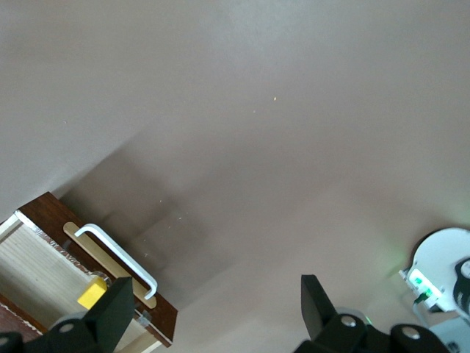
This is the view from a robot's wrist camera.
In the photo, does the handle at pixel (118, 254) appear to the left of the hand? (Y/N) Y
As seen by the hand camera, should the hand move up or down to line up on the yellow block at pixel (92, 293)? Down
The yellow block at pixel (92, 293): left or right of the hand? Left
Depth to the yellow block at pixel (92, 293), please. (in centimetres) 45.9 cm
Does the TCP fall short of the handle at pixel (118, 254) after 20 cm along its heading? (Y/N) Y
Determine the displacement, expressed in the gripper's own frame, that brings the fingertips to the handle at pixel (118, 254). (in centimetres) 18.0 cm left, then 9.9 cm down, then 29.1 cm forward
